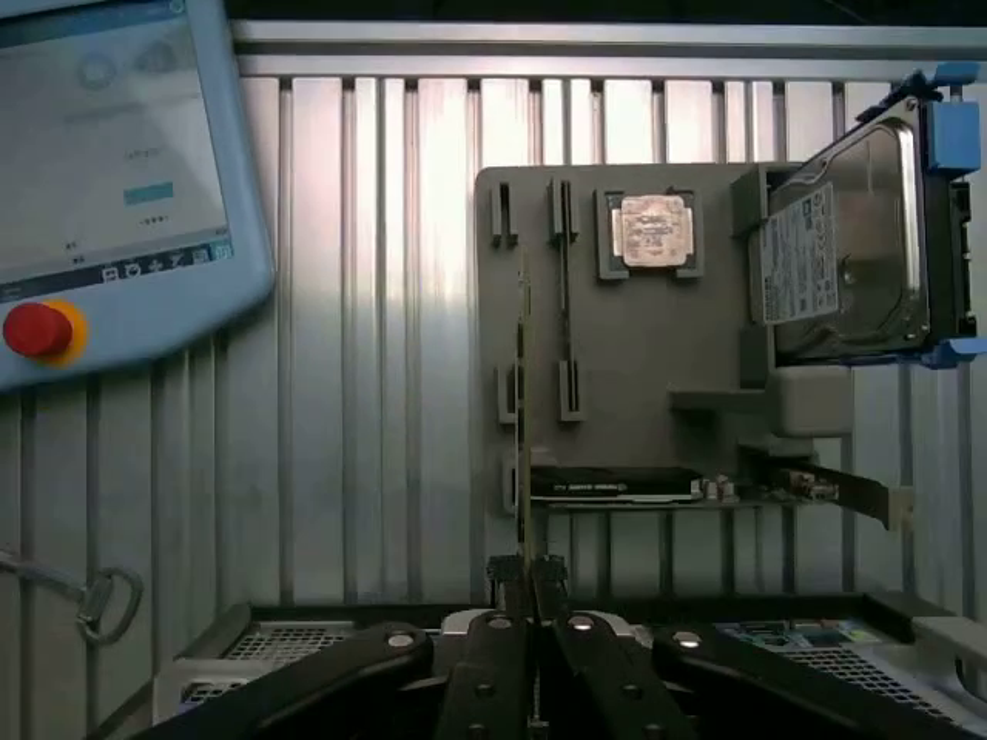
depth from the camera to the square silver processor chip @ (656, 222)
364 mm
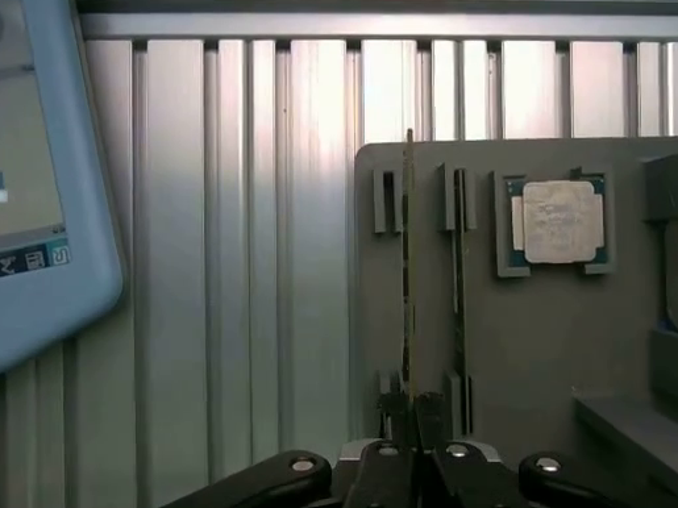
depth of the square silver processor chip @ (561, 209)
271 mm
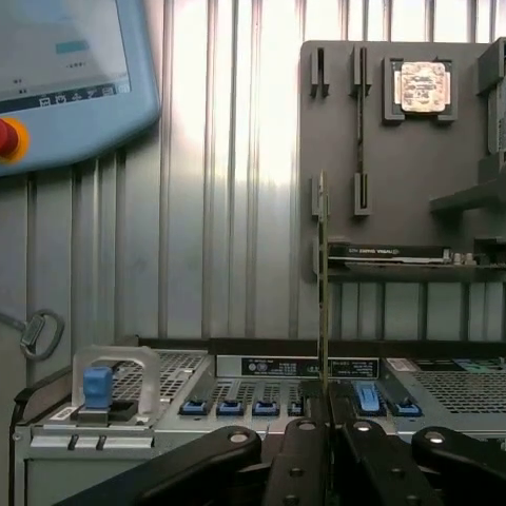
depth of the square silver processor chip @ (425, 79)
357 mm
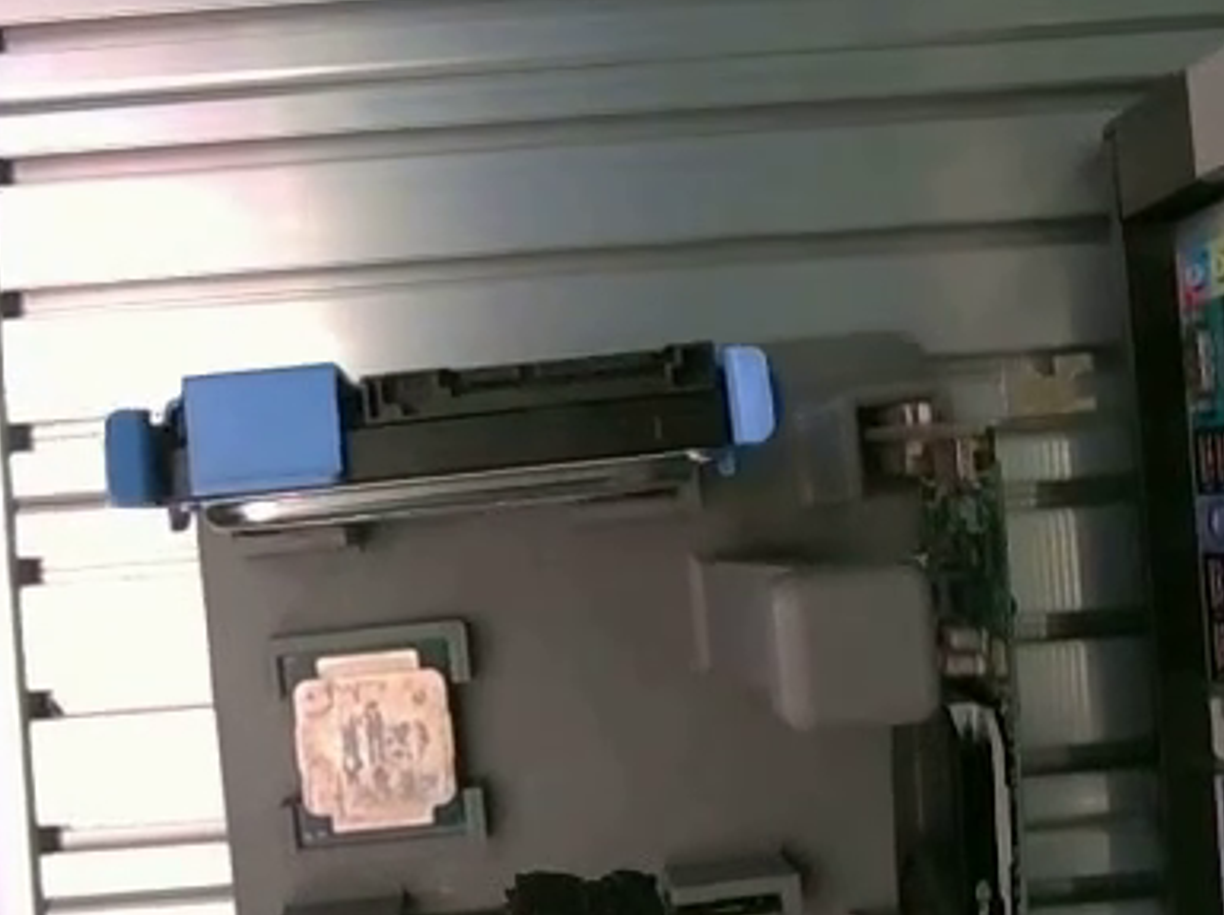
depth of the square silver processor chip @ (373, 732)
347 mm
